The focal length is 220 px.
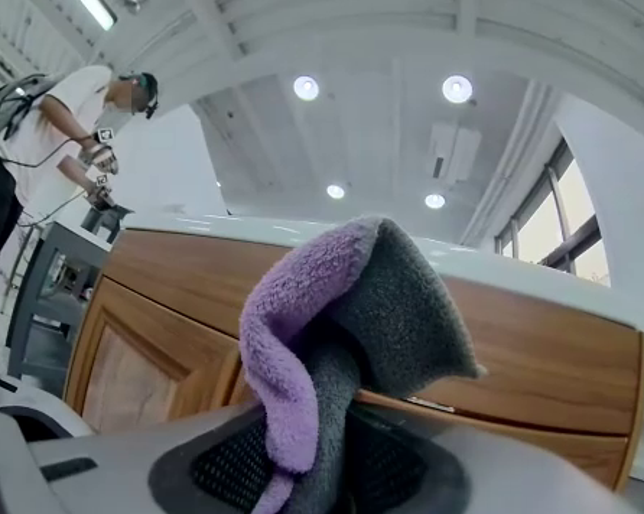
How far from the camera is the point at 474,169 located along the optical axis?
425.7 centimetres

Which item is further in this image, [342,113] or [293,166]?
[293,166]

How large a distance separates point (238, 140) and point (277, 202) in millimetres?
2159

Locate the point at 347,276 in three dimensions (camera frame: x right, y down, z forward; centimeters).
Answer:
(0.8, 0.6, 6.9)

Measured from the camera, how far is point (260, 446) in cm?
6.1

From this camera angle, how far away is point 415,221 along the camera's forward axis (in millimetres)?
6113

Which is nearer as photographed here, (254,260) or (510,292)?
(510,292)

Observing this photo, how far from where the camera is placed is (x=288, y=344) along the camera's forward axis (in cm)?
7.7

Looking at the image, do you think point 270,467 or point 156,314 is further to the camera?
point 156,314

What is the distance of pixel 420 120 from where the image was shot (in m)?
4.04

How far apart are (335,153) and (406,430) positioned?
5.97 m

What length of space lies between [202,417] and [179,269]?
5.83 inches

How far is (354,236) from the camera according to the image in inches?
2.61

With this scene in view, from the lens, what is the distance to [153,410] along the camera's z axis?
122 millimetres

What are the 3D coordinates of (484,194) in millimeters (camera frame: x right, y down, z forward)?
(3748, -1572, 4463)

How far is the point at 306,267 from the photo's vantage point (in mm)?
69

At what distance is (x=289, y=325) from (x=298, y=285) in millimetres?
15
